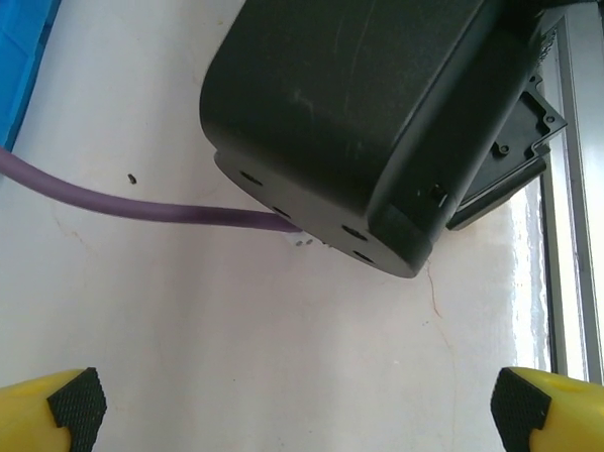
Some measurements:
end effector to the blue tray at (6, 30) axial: 0.30 m
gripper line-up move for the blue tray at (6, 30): Left: 0.24 m / up: 0.09 m
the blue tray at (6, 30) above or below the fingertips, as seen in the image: Above
